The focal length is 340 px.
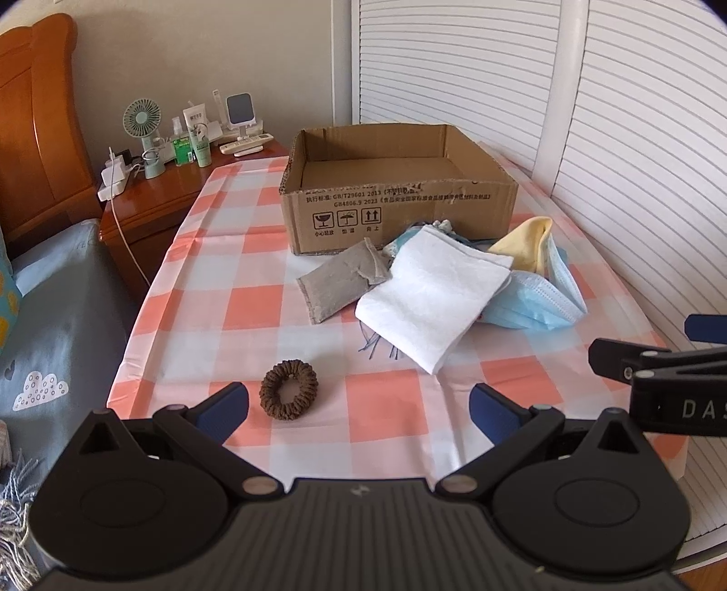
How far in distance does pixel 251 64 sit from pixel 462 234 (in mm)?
916

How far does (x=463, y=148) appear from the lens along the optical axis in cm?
46.6

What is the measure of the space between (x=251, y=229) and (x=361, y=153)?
0.789 feet

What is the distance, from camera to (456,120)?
0.692 meters

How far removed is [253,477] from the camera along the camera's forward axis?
62mm

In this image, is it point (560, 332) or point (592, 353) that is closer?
point (592, 353)

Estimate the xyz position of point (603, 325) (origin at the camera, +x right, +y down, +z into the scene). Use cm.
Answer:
(25.3, 2.0, 28.5)

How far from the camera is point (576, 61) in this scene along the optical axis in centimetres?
34.2

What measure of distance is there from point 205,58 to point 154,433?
3.542ft

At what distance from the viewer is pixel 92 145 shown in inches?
27.08

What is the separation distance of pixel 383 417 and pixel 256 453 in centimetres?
9.6

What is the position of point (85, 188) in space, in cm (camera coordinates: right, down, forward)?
(-68.8, -29.3, 60.2)

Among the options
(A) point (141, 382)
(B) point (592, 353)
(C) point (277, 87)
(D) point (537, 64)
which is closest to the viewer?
(B) point (592, 353)

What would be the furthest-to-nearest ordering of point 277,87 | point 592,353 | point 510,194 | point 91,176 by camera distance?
1. point 277,87
2. point 91,176
3. point 510,194
4. point 592,353

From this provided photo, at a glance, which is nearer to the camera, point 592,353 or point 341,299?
point 592,353

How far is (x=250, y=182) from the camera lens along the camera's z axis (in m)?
0.506

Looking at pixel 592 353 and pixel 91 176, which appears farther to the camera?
pixel 91 176

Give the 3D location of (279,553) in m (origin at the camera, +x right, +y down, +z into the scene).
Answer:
(-0.013, 0.039, 0.042)

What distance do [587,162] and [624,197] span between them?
0.084m

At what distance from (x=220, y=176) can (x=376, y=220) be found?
35.5 centimetres

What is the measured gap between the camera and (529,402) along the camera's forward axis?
0.235 m

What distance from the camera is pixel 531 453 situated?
69mm

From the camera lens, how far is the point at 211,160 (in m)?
0.725
